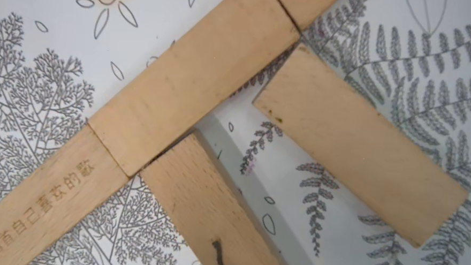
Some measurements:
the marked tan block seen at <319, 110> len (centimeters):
7.4
